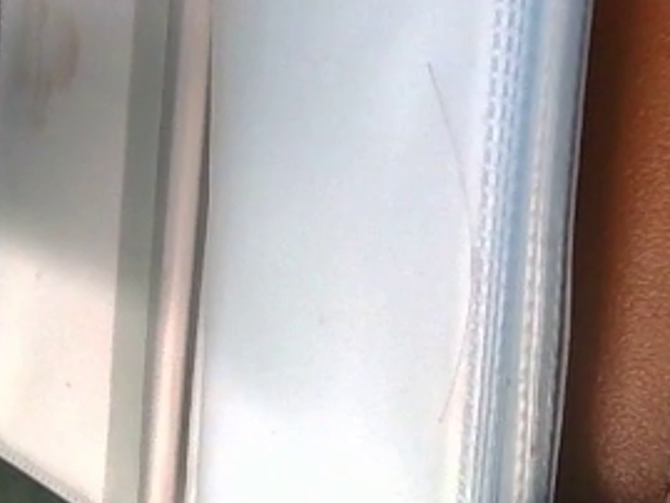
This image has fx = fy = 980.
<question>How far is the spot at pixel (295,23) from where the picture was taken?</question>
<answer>Around 11.4 centimeters</answer>
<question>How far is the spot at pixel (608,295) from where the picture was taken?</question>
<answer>Around 8.6 centimeters</answer>
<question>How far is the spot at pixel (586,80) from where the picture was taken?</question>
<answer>Around 8.7 centimeters</answer>
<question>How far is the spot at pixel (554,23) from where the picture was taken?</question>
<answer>Around 8.5 centimeters</answer>
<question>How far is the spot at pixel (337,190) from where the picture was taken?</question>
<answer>Around 10.9 centimeters</answer>
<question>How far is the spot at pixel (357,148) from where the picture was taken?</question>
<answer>Around 10.6 centimeters</answer>
